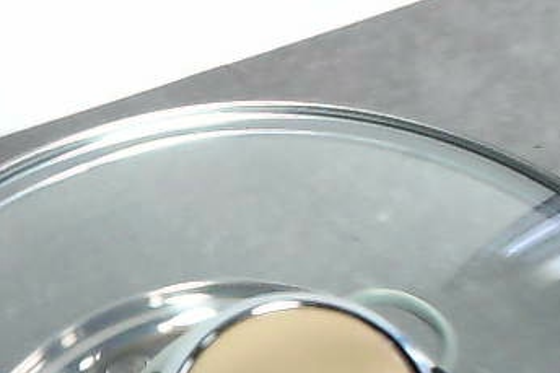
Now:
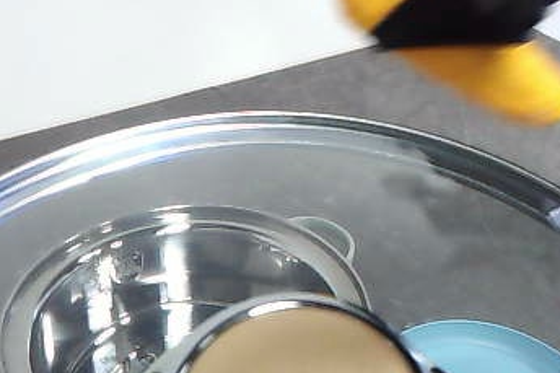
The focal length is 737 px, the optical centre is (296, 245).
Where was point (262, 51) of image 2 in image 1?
[288, 16]
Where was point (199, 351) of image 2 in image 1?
moved
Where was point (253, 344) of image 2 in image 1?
moved
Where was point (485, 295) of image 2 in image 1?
out of view
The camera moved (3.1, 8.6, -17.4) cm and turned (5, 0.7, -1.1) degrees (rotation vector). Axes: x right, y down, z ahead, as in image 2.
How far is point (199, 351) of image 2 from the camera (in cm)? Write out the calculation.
Match in image 1: it moved, so can't triangulate
Estimated depth: about 10.9 cm
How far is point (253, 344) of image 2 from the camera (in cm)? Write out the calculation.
Match in image 1: it moved, so can't triangulate
Estimated depth: about 10.9 cm
